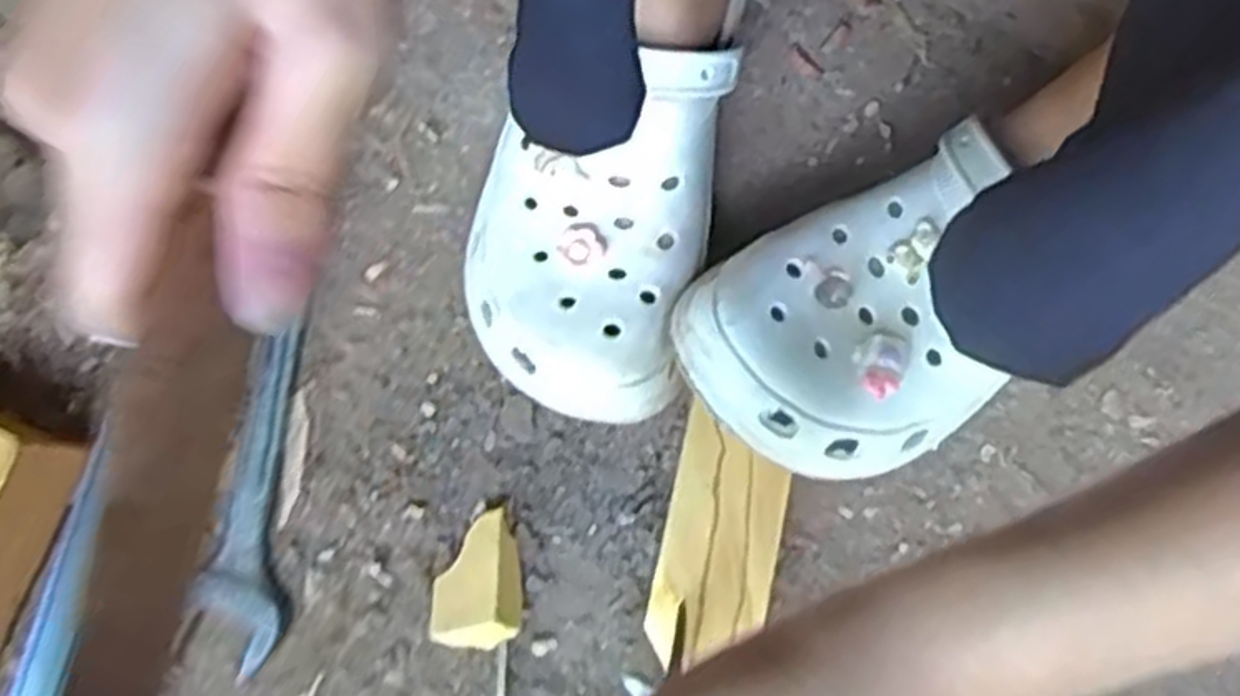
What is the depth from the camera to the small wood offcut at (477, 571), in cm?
43.6
